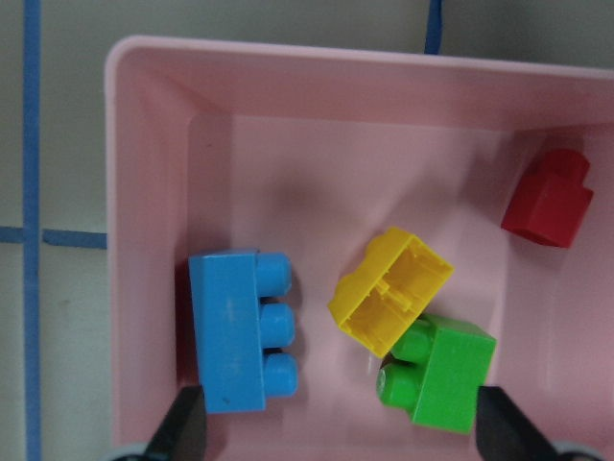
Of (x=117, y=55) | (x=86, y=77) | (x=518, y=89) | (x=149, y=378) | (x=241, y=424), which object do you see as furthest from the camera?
(x=241, y=424)

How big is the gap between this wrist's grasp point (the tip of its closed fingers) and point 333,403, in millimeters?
165

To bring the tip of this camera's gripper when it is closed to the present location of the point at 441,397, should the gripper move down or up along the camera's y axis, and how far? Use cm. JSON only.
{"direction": "down", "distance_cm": 4.1}

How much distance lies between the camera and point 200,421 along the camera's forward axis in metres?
0.137

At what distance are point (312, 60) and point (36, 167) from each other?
0.687 feet

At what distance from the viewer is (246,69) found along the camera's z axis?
202 millimetres

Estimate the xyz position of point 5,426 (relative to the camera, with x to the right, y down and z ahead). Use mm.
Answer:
(-209, 134, 304)

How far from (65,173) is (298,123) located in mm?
156

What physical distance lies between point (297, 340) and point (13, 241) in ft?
0.656

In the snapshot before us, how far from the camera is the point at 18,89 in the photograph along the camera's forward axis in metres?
0.286

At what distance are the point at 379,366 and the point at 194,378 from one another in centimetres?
12.6

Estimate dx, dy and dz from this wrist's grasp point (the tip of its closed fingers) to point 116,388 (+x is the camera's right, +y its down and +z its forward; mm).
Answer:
(-99, 12, 39)

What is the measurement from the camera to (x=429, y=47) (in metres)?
0.296

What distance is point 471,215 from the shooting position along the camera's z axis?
30.5 centimetres

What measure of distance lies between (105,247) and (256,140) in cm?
12.2

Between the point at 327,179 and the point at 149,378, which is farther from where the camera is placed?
the point at 327,179

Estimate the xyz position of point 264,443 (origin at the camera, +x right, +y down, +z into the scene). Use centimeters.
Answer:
(-3.1, 14.4, 30.5)

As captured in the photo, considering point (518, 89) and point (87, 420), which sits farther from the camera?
point (87, 420)

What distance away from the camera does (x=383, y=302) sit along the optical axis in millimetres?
271

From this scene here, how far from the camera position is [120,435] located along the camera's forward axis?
0.203 meters

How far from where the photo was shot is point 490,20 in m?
0.297

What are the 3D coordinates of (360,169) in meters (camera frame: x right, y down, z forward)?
(0.034, -0.042, 0.298)

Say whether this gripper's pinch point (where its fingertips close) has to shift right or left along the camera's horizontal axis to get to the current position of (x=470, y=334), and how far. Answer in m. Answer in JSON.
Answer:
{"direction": "right", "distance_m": 0.084}

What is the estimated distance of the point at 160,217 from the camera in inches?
9.69

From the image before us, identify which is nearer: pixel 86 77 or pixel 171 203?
pixel 171 203

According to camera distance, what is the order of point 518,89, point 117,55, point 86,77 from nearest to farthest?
point 117,55 < point 518,89 < point 86,77

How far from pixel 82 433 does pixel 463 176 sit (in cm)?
31.7
